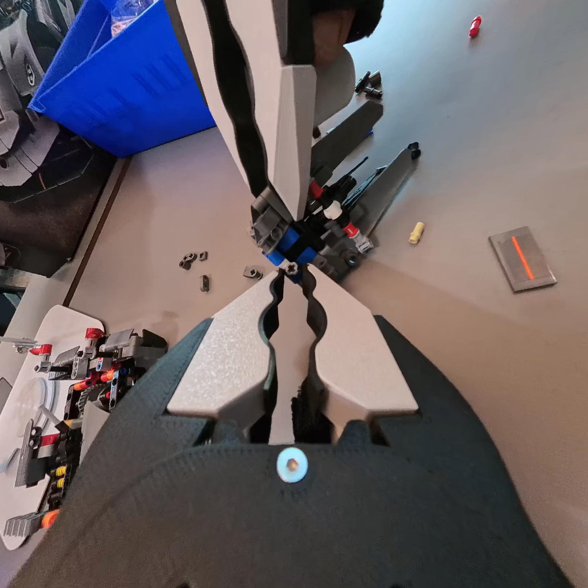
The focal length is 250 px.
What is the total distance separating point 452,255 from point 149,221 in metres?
0.316

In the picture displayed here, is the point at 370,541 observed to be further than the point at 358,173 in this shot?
No

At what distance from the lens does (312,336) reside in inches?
6.42

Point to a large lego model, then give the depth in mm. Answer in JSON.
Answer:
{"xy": [95, 366], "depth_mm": 223}

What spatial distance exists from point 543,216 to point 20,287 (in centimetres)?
138.7

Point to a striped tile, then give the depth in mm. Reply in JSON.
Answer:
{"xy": [522, 258], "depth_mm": 122}

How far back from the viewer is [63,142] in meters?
0.342

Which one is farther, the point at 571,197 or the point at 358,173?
the point at 358,173

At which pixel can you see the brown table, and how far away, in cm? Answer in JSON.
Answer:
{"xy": [445, 350], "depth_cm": 12.8}

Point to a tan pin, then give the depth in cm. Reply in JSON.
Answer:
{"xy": [416, 232], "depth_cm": 14.5}

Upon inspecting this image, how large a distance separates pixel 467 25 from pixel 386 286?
19.9 cm

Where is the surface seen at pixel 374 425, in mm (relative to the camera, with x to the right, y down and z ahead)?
(20, 33, 61)

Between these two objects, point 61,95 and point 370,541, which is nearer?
point 370,541

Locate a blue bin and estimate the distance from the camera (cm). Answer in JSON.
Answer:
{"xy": [127, 89], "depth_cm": 25.6}

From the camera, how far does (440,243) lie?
0.470 feet

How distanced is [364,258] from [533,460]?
122 mm

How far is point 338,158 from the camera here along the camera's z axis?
0.466 feet

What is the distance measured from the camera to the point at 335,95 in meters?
0.117

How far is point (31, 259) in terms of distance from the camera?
0.346m

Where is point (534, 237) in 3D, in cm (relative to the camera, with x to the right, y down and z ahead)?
(12.1, -2.8, 12.4)

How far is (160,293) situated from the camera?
249 mm

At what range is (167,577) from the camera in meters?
0.037
